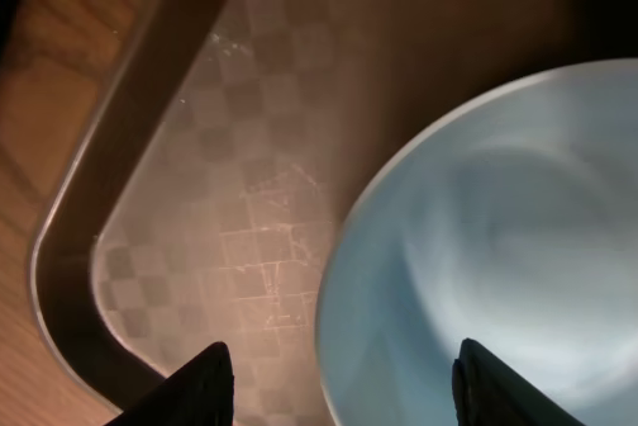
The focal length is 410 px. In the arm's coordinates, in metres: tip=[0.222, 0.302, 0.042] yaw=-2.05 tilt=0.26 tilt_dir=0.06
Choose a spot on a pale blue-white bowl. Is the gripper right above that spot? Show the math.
Pale blue-white bowl: at (544, 238)
Where the gripper would land: (351, 315)
Offset right in the picture ≈ 0.060 m
Offset up in the picture ≈ 0.024 m
Picture right, in the arm's axes = (cos(yaw), sin(yaw)) = (cos(-2.05), sin(-2.05)) = (-0.461, -0.887)
Picture up, in the arm's axes = (-sin(yaw), cos(yaw)) = (0.887, -0.461)
Move = offset right · picture right + offset up · picture up = 0.060 · (-0.461, -0.887) + 0.024 · (0.887, -0.461) = (-0.006, -0.064) m
Goal = tip + move = (0.222, 0.302) + (-0.006, -0.064) = (0.216, 0.238) m
Distance to move = √((-0.006)² + (-0.064)²) = 0.064 m
Lined up (within 0.02 m)? 0.064 ≥ 0.02, so no
